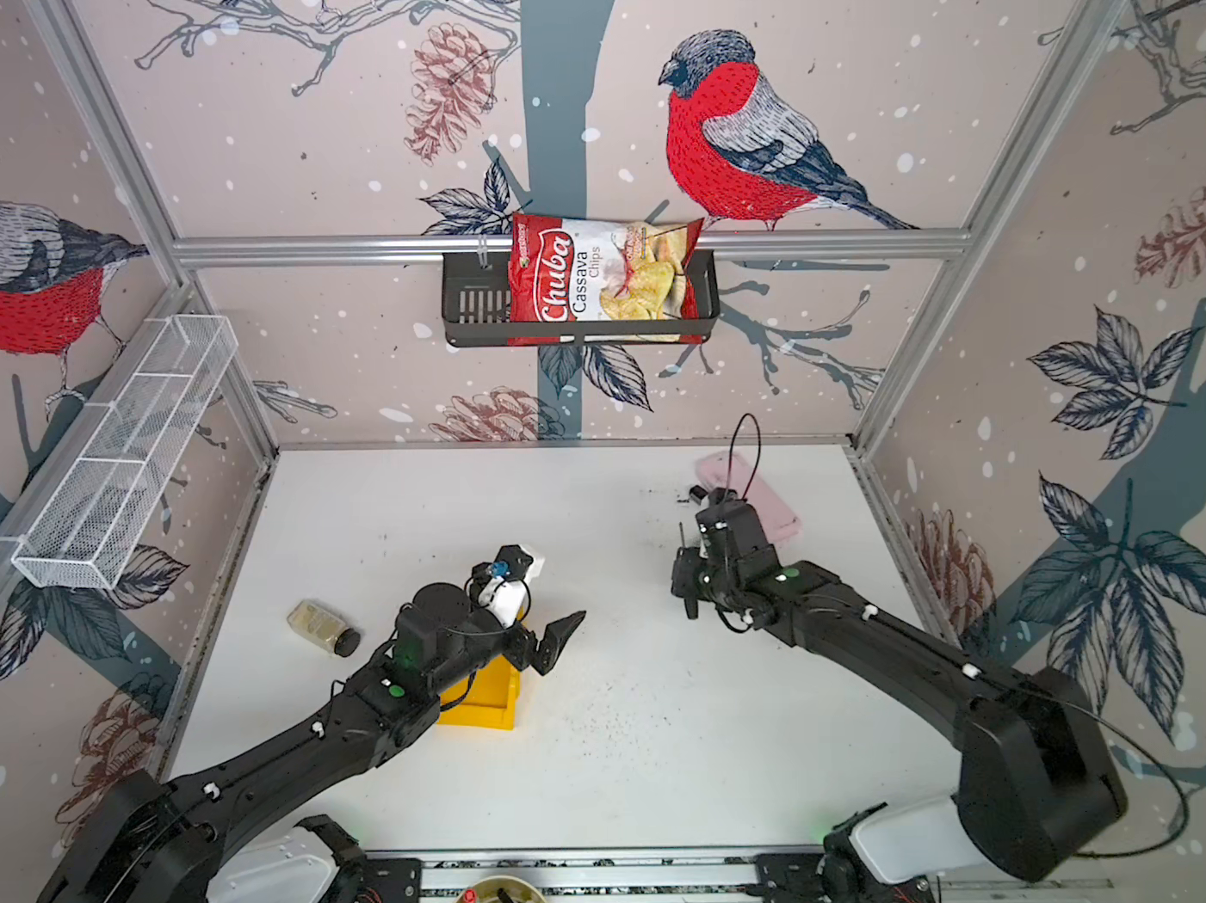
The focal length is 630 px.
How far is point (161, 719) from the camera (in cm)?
94.0
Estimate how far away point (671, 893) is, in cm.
75.9
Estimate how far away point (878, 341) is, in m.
1.095
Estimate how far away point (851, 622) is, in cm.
56.2
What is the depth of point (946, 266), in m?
0.975
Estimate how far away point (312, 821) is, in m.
0.666
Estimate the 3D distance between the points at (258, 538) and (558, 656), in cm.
66.3
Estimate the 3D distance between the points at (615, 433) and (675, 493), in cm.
18.7
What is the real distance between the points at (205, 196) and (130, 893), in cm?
88.1
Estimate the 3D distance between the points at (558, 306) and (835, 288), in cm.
48.7
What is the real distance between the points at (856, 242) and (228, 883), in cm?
109.5
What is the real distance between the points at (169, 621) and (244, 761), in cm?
60.0
